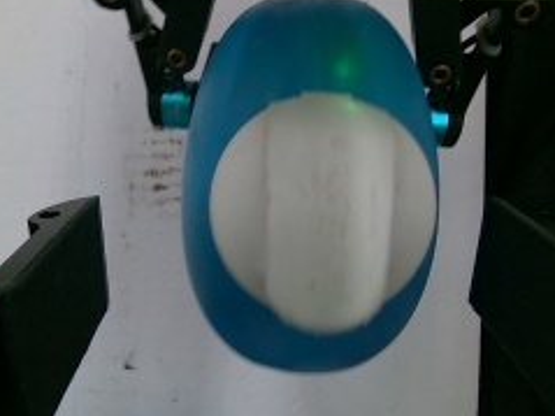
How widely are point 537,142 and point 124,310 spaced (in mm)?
337

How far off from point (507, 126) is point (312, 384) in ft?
0.811

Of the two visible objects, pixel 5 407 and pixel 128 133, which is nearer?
pixel 5 407

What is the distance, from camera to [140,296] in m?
0.371

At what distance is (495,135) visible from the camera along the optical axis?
1.311 ft

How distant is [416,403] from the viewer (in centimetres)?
37.2

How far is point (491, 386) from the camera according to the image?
399 mm

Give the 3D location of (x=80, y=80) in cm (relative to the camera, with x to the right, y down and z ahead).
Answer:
(-15.1, -9.8, 37.8)

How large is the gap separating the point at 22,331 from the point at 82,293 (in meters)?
0.023

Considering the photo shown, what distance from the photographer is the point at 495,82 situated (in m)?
0.395

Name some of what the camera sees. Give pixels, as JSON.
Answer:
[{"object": "blue shoulder", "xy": [312, 47]}]

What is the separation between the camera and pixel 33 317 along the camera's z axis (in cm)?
7.4

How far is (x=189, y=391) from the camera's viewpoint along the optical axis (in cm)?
36.9

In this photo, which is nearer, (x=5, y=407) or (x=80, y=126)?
(x=5, y=407)

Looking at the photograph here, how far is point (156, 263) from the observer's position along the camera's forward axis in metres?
0.372

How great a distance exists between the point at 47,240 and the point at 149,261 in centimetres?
29.7

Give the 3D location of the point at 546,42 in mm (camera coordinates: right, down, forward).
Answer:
(202, -124, 392)

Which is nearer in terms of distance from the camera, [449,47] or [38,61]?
[449,47]
